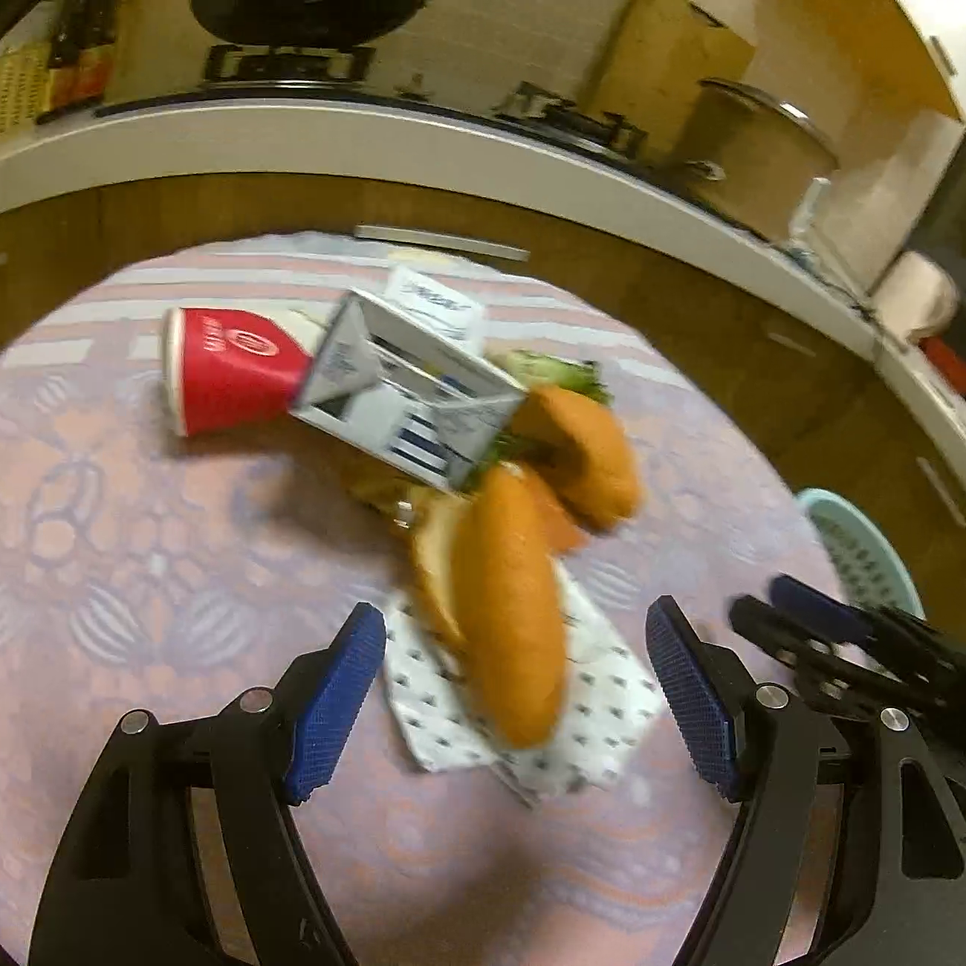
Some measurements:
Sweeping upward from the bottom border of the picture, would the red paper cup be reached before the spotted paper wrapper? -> no
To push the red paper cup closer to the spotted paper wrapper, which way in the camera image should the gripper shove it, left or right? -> right
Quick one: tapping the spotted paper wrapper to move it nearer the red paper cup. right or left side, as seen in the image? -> right
